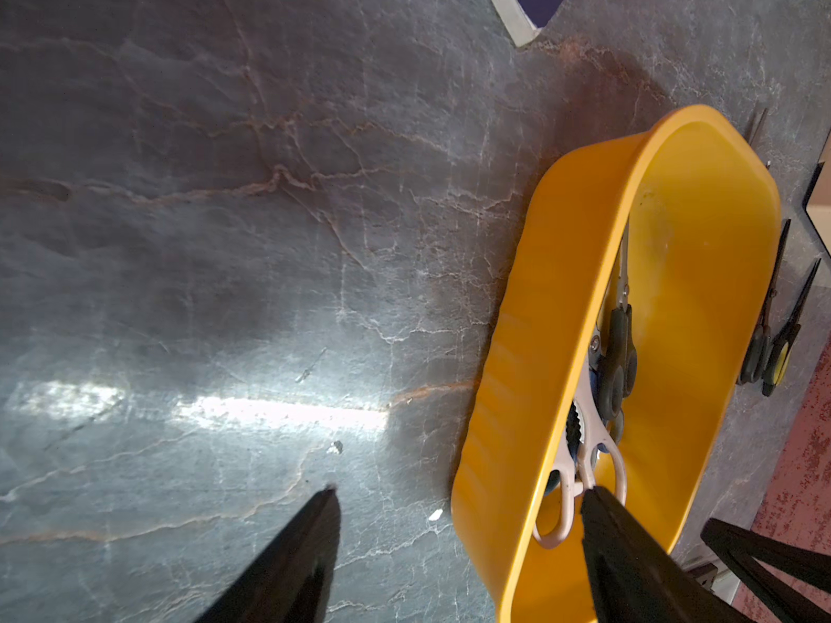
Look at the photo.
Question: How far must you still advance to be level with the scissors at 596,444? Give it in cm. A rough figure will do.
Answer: 11 cm

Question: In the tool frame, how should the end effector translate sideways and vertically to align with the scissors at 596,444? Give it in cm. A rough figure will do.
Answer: 9 cm right, 10 cm down

